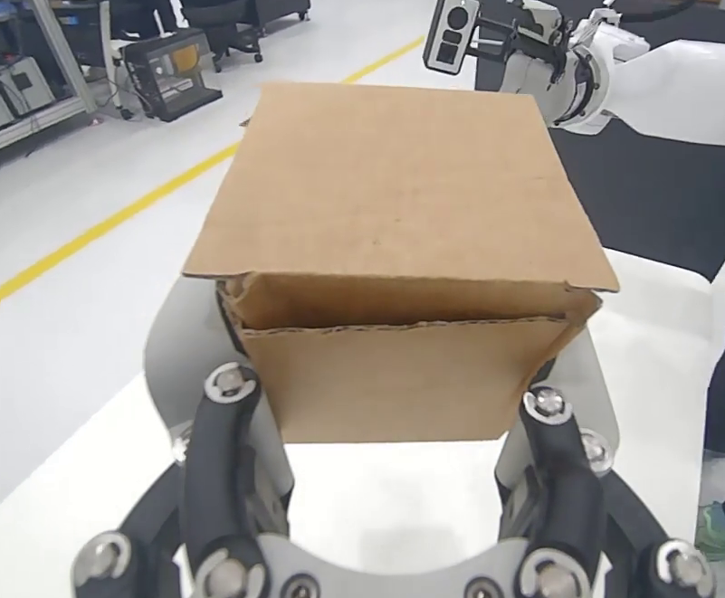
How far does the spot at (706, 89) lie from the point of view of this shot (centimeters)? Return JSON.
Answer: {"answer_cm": 34.3}
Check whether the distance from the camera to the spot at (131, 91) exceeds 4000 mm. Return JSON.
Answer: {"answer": false}
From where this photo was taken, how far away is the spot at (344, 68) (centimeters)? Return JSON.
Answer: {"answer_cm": 333.7}
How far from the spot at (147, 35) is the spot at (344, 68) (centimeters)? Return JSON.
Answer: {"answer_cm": 138.5}
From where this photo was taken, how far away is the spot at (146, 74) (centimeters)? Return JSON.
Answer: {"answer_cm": 266.1}
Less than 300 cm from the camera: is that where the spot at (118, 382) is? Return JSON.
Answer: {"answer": true}
